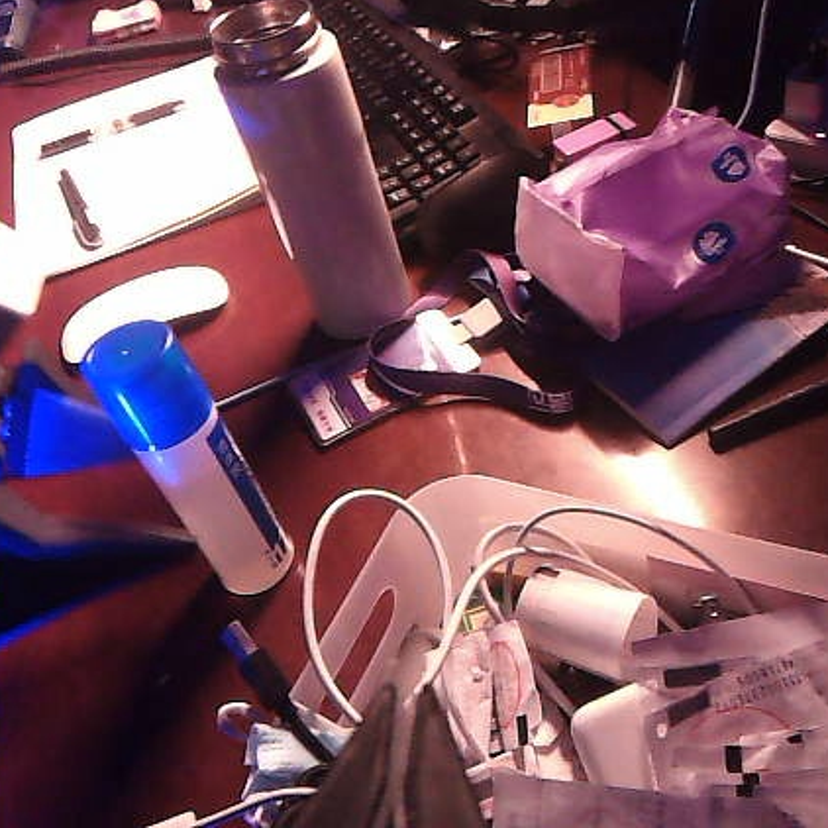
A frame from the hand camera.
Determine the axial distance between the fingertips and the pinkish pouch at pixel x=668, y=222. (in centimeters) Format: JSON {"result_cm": 39.3}
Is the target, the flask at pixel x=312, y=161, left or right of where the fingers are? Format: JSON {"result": "left"}
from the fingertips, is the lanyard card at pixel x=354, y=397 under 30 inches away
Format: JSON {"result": true}
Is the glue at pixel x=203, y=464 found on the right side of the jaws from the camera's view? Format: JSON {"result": false}
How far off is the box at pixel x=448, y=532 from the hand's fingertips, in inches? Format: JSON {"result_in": 10.3}
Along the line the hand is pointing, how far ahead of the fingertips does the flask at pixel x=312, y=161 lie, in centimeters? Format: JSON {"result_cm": 39.7}
